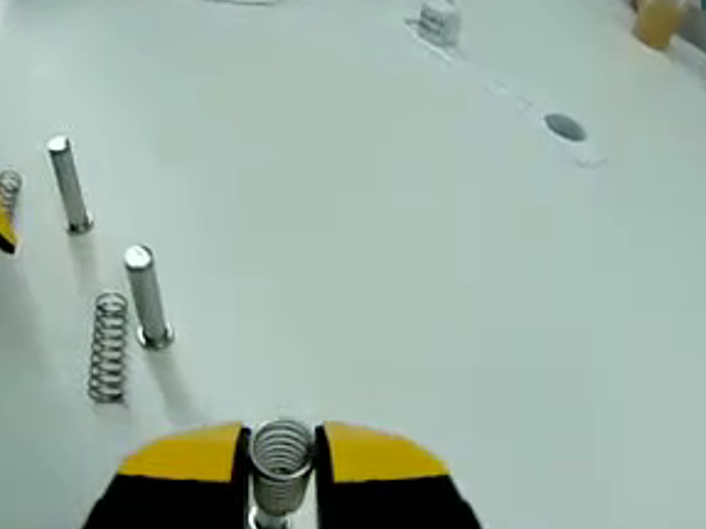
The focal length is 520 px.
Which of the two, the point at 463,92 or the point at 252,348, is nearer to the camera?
the point at 252,348

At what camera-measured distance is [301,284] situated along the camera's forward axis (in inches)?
10.46

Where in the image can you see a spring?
[281,463]

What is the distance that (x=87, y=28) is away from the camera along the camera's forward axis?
0.421 m

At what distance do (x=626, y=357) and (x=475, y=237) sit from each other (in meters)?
0.118

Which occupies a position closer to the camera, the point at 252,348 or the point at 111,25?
the point at 252,348

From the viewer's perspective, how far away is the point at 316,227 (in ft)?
0.964

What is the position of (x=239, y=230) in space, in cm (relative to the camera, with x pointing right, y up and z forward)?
(-6.3, 1.9, 28.3)

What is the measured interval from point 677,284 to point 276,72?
1.154 feet

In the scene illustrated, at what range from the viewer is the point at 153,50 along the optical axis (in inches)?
15.95

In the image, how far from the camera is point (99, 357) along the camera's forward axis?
8.38 inches

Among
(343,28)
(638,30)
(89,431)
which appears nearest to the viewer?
(89,431)

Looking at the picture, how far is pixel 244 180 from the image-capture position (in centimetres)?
31.0

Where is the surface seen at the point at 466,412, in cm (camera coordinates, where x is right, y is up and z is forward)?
(5.3, -6.9, 23.1)

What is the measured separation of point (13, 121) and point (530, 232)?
37.3 cm

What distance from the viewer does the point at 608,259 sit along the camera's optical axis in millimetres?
316

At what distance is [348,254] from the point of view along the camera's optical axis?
0.284 metres

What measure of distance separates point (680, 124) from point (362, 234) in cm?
42.6
